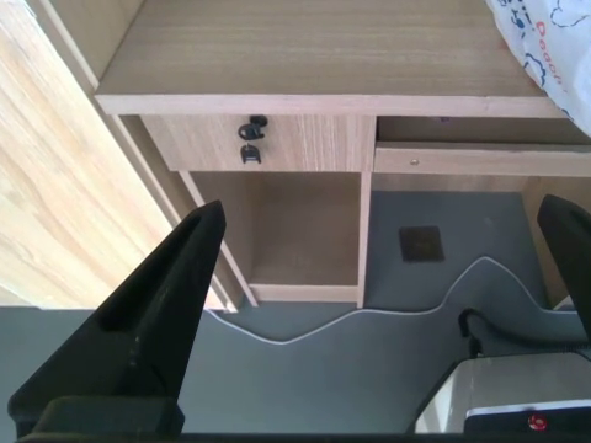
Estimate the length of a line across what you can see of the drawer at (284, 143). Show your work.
Physical size ≈ 28.2 cm
Opposite edges: (156, 143), (373, 143)
Size in the image = 373 − 156 = 217 px
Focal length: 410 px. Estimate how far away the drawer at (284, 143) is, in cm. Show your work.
Distance = focal length × physical size / size in the image = 410 × 28.2 / 217 = 53.3 cm
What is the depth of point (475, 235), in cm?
115.4
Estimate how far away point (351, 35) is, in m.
0.503
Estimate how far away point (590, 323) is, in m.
0.105
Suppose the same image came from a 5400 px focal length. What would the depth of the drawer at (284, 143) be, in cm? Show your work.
Distance = focal length × physical size / size in the image = 5400 × 28.2 / 217 = 701.8 cm
